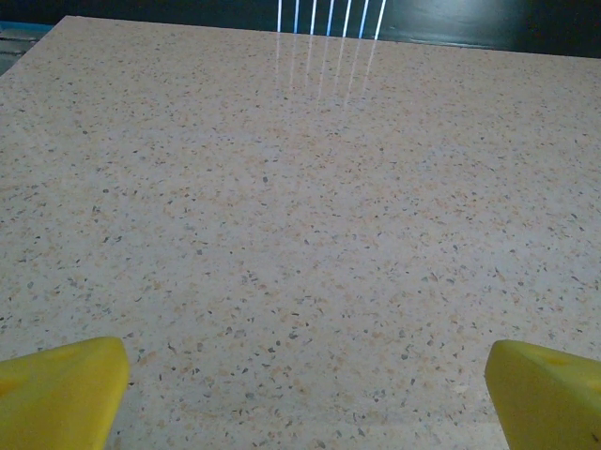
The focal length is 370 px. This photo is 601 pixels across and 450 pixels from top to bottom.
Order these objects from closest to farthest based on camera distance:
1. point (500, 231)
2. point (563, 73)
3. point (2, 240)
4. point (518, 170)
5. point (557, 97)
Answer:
point (2, 240), point (500, 231), point (518, 170), point (557, 97), point (563, 73)

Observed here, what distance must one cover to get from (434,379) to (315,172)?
14.7 centimetres

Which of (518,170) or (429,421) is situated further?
(518,170)

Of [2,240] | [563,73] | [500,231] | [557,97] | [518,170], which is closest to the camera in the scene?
[2,240]

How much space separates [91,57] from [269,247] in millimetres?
277

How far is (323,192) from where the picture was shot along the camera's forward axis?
0.794ft

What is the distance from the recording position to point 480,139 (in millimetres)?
300

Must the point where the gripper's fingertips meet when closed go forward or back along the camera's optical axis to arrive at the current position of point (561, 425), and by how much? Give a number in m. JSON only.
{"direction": "back", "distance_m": 0.026}

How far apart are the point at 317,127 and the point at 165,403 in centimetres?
21.8

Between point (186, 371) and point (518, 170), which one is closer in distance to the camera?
point (186, 371)

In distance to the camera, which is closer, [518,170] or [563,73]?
[518,170]

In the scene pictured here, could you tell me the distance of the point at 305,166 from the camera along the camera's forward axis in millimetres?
258

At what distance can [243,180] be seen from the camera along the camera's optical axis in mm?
244

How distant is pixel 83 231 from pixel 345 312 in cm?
15.2

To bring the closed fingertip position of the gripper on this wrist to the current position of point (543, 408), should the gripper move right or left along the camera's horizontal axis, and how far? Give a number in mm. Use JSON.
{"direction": "right", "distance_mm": 47}

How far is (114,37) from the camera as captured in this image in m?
0.371

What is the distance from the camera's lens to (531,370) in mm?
75

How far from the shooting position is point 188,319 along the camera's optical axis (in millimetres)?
176

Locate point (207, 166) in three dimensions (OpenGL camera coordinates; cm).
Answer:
(-6.4, 4.0, -25.0)

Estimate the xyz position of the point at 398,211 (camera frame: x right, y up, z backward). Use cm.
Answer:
(6.3, 0.8, -23.6)

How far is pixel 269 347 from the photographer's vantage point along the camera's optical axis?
170mm

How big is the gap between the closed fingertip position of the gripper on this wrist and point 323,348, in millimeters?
83

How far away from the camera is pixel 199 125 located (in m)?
0.280

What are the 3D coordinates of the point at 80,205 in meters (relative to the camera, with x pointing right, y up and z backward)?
(-0.132, 0.011, -0.218)

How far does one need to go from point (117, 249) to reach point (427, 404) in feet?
0.568

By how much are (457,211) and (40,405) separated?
0.235 metres

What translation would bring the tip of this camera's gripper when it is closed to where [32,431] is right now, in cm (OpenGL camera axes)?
(-4.8, -0.2, 3.0)
